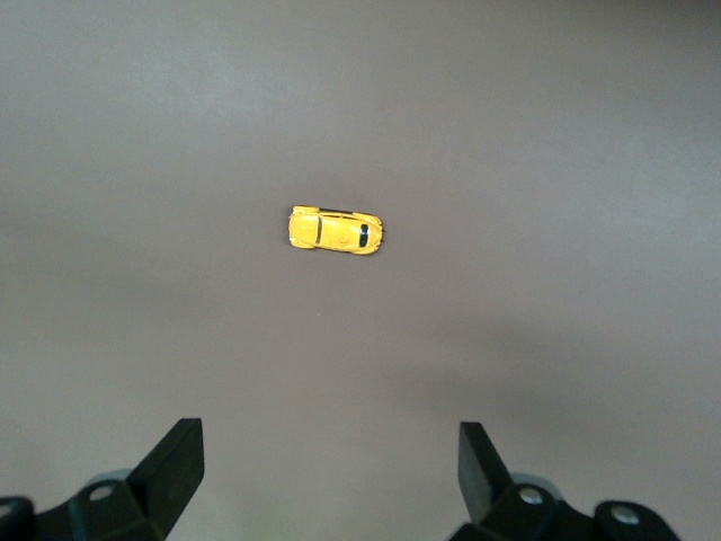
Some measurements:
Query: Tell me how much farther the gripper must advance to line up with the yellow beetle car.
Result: That'd be 33.1 cm.
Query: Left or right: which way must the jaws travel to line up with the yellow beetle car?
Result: I'd say left.
